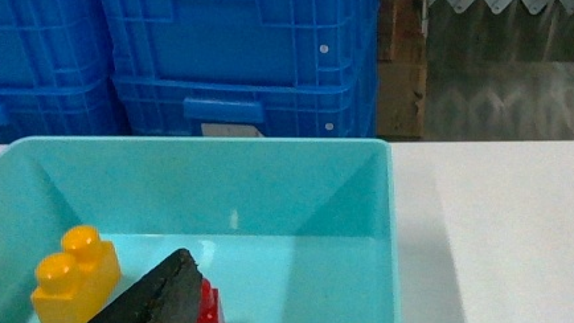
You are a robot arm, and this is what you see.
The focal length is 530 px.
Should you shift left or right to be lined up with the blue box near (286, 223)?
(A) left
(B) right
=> (A) left
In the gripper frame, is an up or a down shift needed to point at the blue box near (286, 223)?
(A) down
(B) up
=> (A) down
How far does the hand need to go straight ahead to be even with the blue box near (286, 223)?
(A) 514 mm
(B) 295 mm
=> (B) 295 mm
